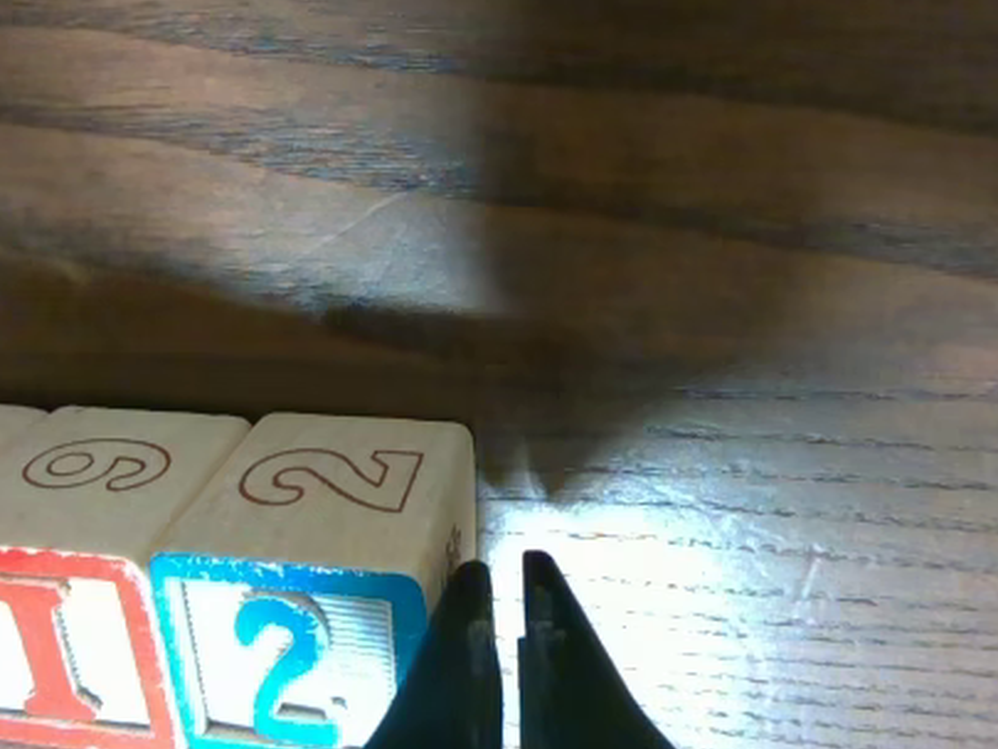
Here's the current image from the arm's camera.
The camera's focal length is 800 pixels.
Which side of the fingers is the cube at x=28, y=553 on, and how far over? I'd say 0.047 metres to the left.
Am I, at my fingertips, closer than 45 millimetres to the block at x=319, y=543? Yes
